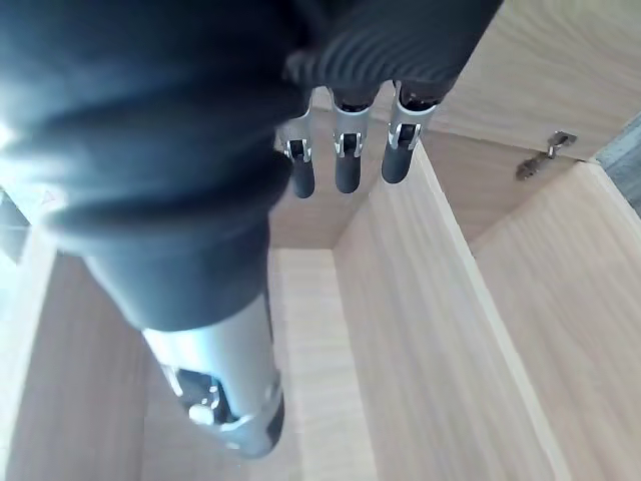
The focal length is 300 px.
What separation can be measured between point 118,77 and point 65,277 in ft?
0.853

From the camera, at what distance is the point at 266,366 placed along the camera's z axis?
0.133 metres

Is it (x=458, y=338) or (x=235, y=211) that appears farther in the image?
(x=458, y=338)

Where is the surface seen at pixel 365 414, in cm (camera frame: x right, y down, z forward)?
(9.5, 29.1, 53.9)

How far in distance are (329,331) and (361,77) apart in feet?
1.918

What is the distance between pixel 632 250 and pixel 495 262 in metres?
0.234

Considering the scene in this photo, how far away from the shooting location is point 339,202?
0.582m

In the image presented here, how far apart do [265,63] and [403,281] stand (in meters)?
0.392

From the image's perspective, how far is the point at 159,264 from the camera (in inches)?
2.86

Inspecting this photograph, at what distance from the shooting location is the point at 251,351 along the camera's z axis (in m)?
0.118

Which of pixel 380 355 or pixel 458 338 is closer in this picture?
pixel 458 338

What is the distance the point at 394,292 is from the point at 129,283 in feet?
1.323

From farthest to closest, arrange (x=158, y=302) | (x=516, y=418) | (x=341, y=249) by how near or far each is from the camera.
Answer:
(x=341, y=249), (x=516, y=418), (x=158, y=302)

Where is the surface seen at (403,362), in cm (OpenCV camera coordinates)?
(12.5, 15.3, 41.5)

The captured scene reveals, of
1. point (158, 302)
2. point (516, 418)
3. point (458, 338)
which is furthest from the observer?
point (458, 338)

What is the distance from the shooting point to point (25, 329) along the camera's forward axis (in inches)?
7.75

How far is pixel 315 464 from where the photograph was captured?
50.3cm

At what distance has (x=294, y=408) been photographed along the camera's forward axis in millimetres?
538

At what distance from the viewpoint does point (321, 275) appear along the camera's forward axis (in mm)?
670

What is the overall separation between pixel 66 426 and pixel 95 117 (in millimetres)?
288

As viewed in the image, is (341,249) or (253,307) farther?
(341,249)

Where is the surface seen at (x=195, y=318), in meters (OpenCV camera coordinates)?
(-0.035, 0.020, 0.090)

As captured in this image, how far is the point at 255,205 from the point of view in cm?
6.7
